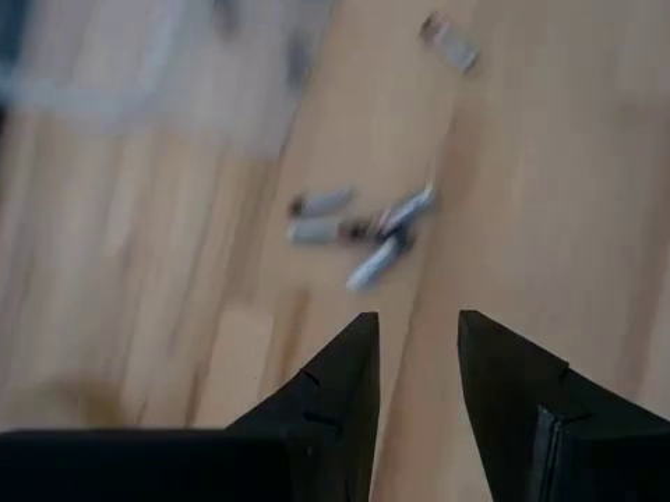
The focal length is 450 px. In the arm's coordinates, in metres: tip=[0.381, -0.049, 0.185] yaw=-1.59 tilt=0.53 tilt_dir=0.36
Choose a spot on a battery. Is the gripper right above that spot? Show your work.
Battery: pixel (441, 34)
Going straight down, the gripper lands at: (450, 324)
Offset right in the picture ≈ 0.000 m
Offset up in the picture ≈ 0.190 m
Picture right, in the arm's axes = (cos(yaw), sin(yaw)) = (cos(-1.59), sin(-1.59)) = (-0.019, -1.000)
Picture up, in the arm's axes = (-sin(yaw), cos(yaw)) = (1.000, -0.019)
Move = offset right × picture right + offset up × picture up = 0.000 × (-0.019, -1.000) + 0.190 × (1.000, -0.019) = (0.190, -0.004) m
New position = tip + move = (0.381, -0.049) + (0.190, -0.004) = (0.571, -0.053) m
Distance to move = √(0.190² + (-0.004)²) = 0.190 m
Lined up (within 0.02 m)? 0.190 ≥ 0.02, so no
